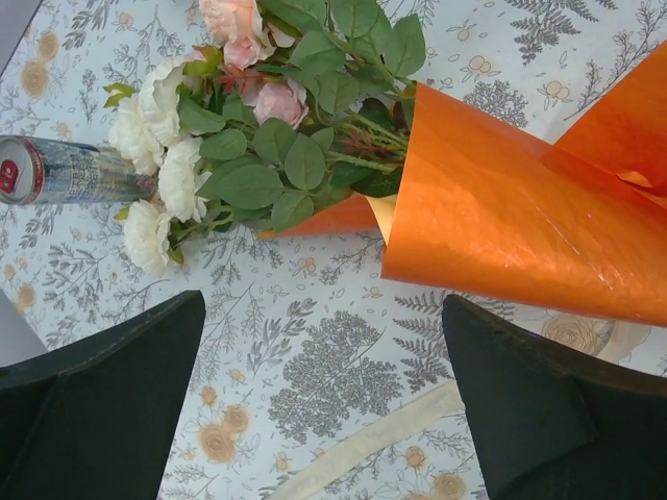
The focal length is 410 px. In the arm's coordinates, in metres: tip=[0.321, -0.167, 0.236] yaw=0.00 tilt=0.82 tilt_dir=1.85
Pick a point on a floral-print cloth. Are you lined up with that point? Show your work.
Floral-print cloth: at (318, 346)
Spot straight below the gripper: (395, 251)
Offset right in the image ~ -0.072 m
Offset up in the image ~ -0.094 m
Image right, in the arm's axes = (cos(yaw), sin(yaw)) = (cos(0.00), sin(0.00)) = (1.000, 0.000)
Image up, in the arm's axes = (-sin(yaw), cos(yaw)) = (0.000, 1.000)
Move = offset right * image right + offset up * image up = -0.072 * (1.000, 0.000) + (-0.094) * (0.000, 1.000) = (-0.072, -0.094) m
Goal = tip + move = (0.321, -0.167) + (-0.072, -0.094) = (0.249, -0.261) m
Length of the move = sqrt((-0.072)**2 + (-0.094)**2) = 0.118 m
Lined up (within 0.02 m)? 0.118 >= 0.02, so no
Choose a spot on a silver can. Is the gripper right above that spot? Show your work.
Silver can: at (43, 171)
Spot straight below the gripper: (395, 251)
Offset right in the image ~ -0.243 m
Offset up in the image ~ 0.063 m
Image right, in the arm's axes = (cos(yaw), sin(yaw)) = (cos(0.00), sin(0.00)) = (1.000, 0.000)
Image up, in the arm's axes = (-sin(yaw), cos(yaw)) = (0.000, 1.000)
Move = offset right * image right + offset up * image up = -0.243 * (1.000, 0.000) + 0.063 * (0.000, 1.000) = (-0.243, 0.063) m
Goal = tip + move = (0.321, -0.167) + (-0.243, 0.063) = (0.078, -0.104) m
Length of the move = sqrt((-0.243)**2 + 0.063**2) = 0.251 m
Lined up (within 0.02 m)? 0.251 >= 0.02, so no
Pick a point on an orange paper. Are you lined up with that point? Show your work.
Orange paper: at (508, 216)
Spot straight below the gripper: (395, 251)
Offset right in the image ~ 0.074 m
Offset up in the image ~ 0.031 m
Image right, in the arm's axes = (cos(yaw), sin(yaw)) = (cos(0.00), sin(0.00)) = (1.000, 0.000)
Image up, in the arm's axes = (-sin(yaw), cos(yaw)) = (0.000, 1.000)
Move = offset right * image right + offset up * image up = 0.074 * (1.000, 0.000) + 0.031 * (0.000, 1.000) = (0.074, 0.031) m
Goal = tip + move = (0.321, -0.167) + (0.074, 0.031) = (0.395, -0.136) m
Length of the move = sqrt(0.074**2 + 0.031**2) = 0.080 m
Lined up (within 0.02 m)? 0.080 >= 0.02, so no
